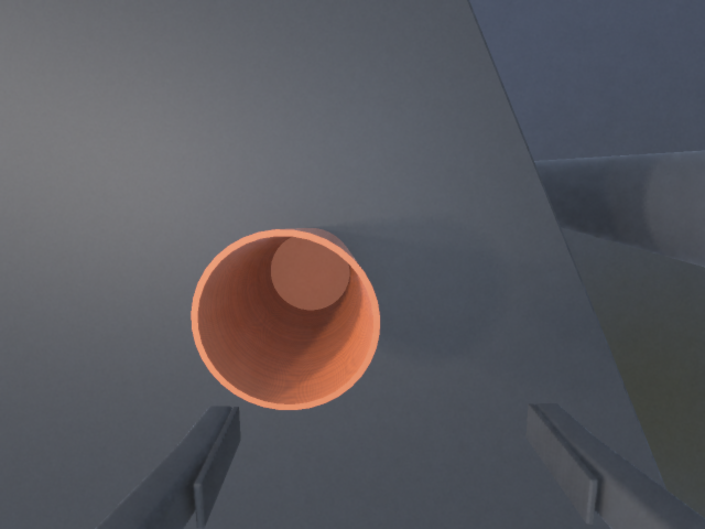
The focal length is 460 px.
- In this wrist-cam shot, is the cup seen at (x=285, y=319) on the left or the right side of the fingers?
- left
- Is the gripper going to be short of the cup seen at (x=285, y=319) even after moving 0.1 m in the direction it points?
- yes
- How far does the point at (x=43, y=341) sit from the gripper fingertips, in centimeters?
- 31.2 cm
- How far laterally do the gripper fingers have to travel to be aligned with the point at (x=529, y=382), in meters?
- 0.123 m to the right
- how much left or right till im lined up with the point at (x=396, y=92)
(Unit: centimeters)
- 2.1 cm to the right
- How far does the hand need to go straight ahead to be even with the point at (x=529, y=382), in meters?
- 0.194 m
